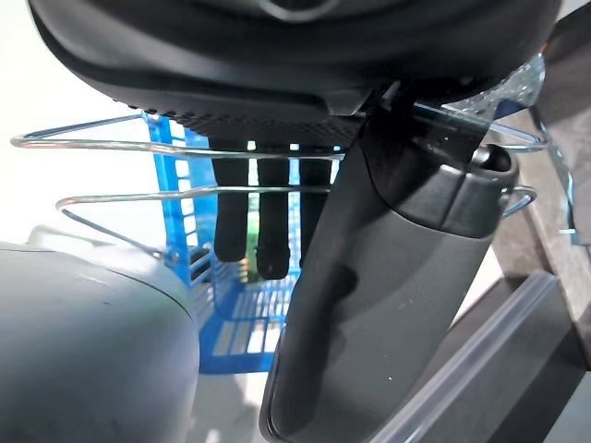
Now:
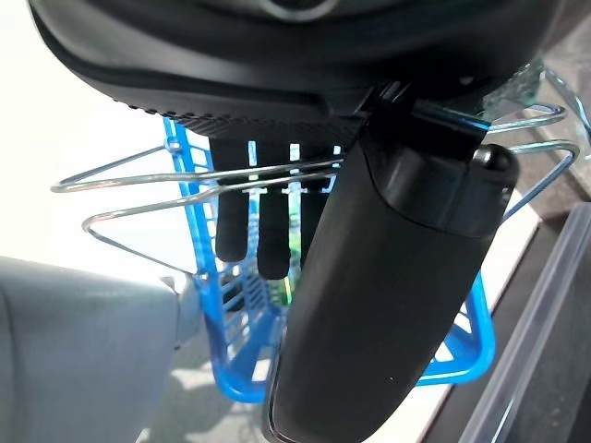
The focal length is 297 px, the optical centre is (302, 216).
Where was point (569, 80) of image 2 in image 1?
[568, 156]
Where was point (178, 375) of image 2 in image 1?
hidden
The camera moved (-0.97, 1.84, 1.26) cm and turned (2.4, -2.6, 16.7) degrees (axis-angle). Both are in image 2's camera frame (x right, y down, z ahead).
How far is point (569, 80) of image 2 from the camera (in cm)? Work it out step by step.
In image 1: (568, 156)
Lens distortion: small
Without the rotation = (568, 156) rotated by (-2.4, 2.6, -16.7) degrees = (561, 89)
Parallax in y = 89 - 80 = 9 px, too small to triangulate
Depth by eye ≈ 76.0 cm
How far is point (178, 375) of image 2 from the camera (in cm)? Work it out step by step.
In image 1: hidden, so can't triangulate
Depth by eye ≈ 48.5 cm
